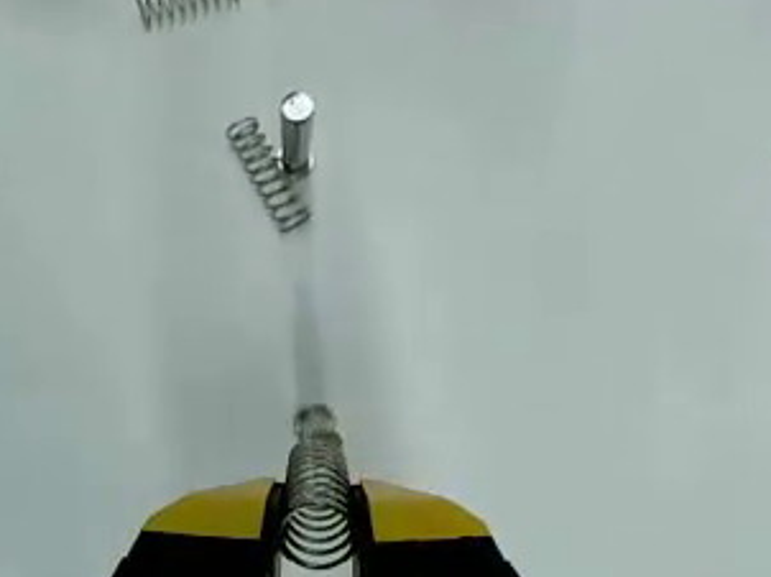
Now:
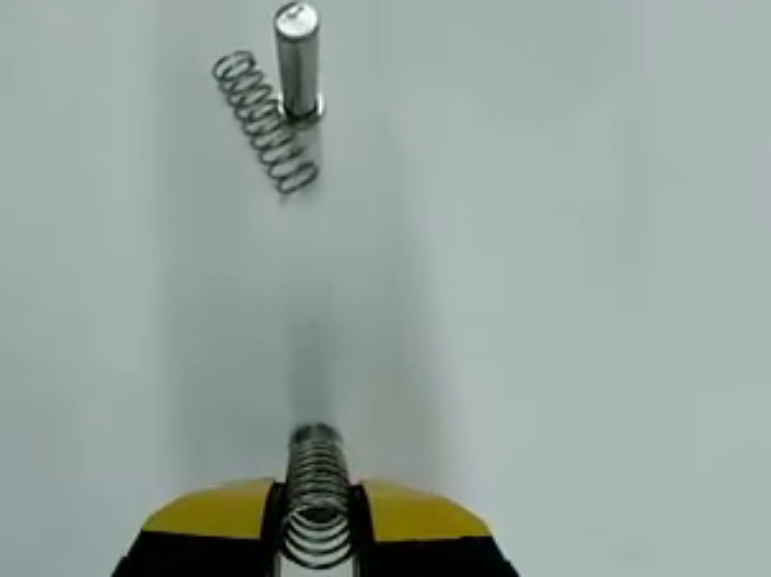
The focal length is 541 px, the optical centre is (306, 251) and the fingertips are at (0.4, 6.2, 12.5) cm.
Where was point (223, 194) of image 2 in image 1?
[225, 236]
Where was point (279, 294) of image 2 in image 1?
[276, 321]
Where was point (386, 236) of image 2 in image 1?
[366, 270]
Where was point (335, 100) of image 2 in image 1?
[321, 153]
